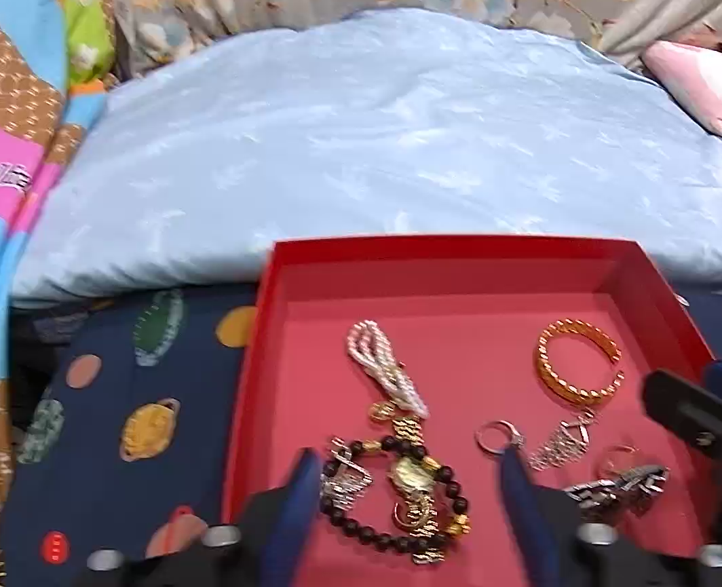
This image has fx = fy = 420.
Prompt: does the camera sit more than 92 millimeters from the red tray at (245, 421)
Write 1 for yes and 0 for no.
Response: 1

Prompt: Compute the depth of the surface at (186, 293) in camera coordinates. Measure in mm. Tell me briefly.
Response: About 291 millimeters.

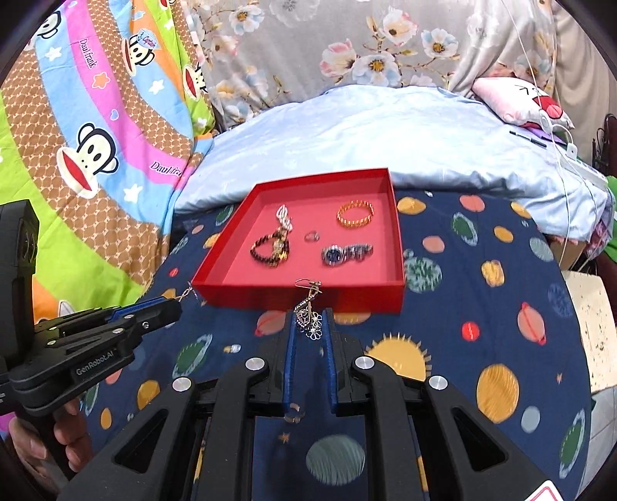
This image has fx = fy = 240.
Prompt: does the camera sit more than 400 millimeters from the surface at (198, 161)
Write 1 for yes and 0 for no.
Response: 1

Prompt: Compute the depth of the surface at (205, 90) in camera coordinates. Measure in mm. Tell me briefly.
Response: About 805 millimeters.

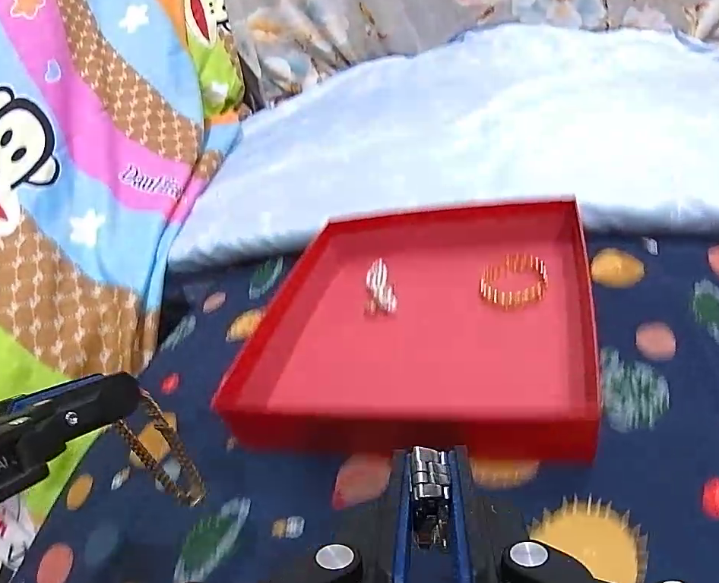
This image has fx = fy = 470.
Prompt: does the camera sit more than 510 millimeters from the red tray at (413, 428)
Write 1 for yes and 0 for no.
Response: 0

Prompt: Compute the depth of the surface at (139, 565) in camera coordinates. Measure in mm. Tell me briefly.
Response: About 266 millimeters.

